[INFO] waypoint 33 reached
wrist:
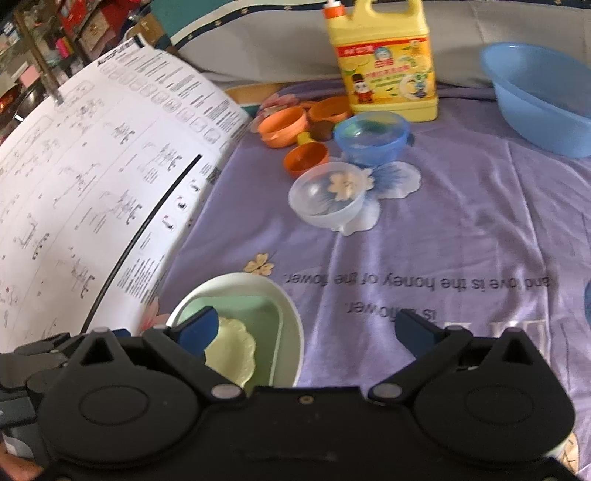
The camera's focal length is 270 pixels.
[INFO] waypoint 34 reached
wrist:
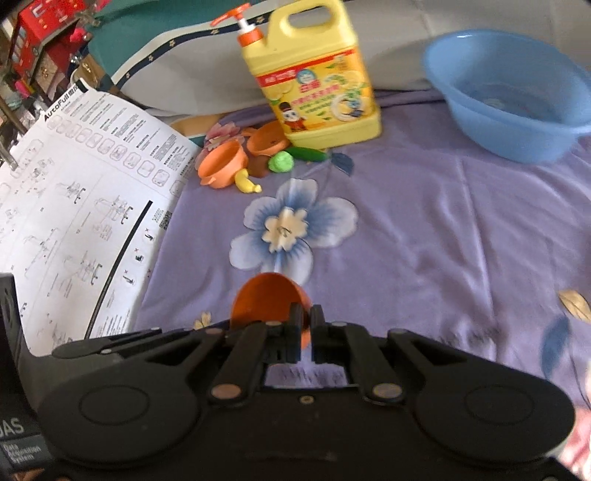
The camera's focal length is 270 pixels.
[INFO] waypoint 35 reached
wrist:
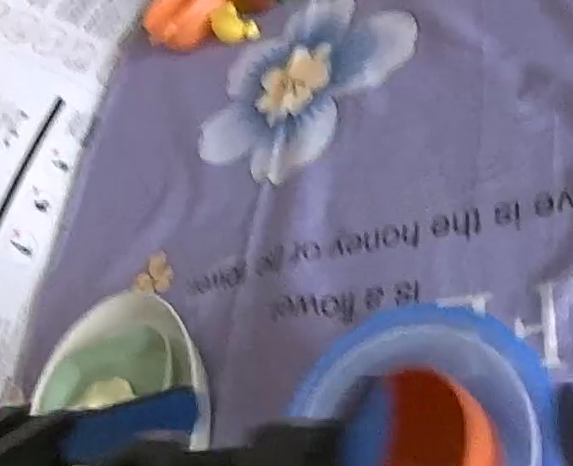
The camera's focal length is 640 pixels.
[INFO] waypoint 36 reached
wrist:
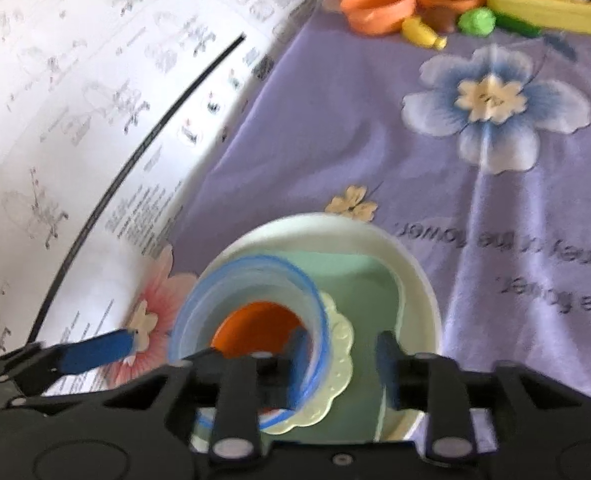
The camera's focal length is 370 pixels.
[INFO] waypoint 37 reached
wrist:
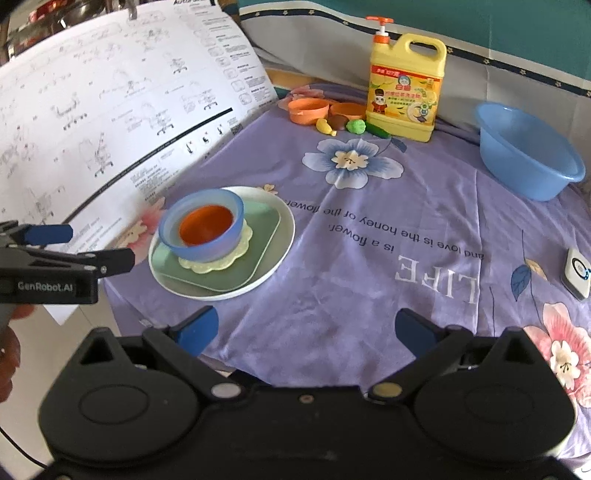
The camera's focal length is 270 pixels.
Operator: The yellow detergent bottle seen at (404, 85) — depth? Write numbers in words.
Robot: Forty-four centimetres.
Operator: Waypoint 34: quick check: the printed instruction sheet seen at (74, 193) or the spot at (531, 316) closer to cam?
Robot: The spot at (531, 316).
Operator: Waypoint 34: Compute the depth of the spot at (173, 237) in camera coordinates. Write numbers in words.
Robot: Forty-four centimetres.
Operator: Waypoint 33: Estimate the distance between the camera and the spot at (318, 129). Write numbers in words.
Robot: Forty-four centimetres.
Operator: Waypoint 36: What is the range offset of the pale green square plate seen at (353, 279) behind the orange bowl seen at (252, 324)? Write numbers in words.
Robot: Six centimetres.
